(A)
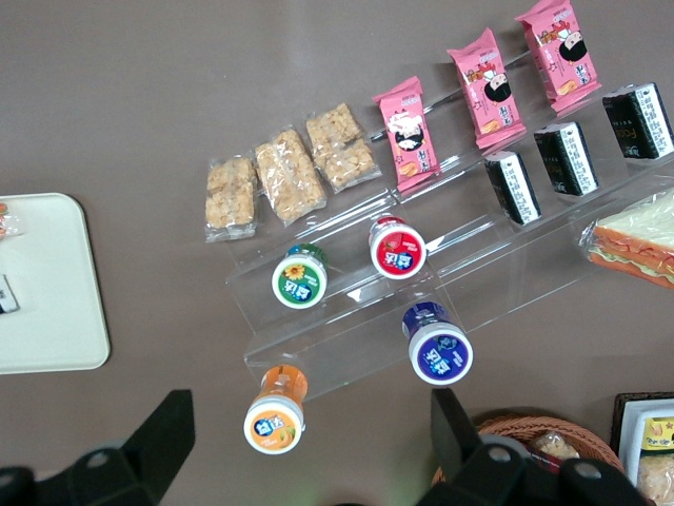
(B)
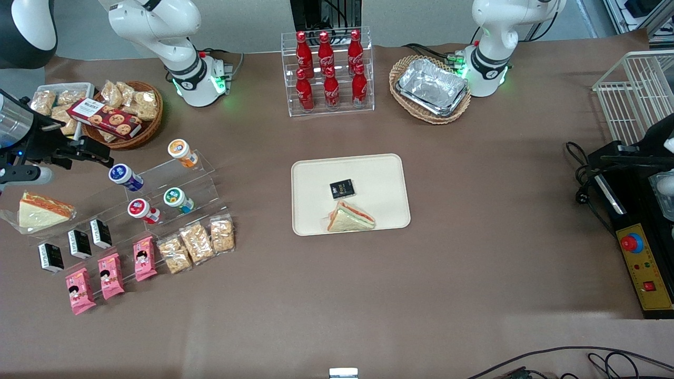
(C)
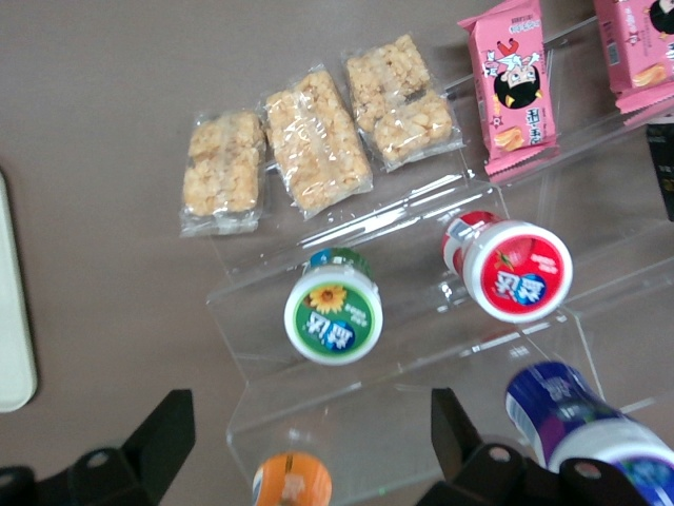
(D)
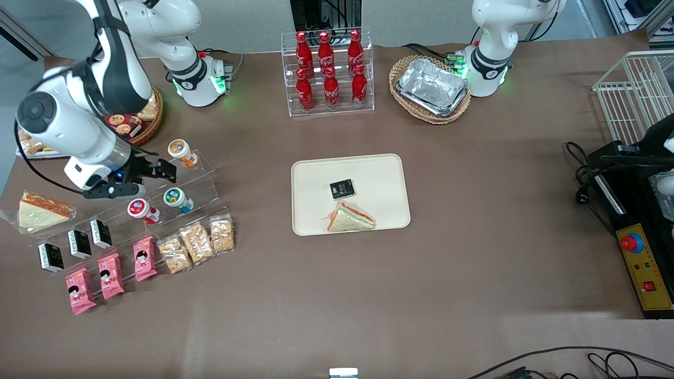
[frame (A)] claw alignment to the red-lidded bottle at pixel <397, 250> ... Right 6 centimeters, up 2 centimeters
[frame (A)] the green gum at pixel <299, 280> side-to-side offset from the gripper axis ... Left 3 centimeters
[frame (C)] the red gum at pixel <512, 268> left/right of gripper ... Right
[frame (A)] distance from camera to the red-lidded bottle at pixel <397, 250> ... 41 centimeters
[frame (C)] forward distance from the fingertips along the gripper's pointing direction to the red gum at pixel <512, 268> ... 7 centimeters
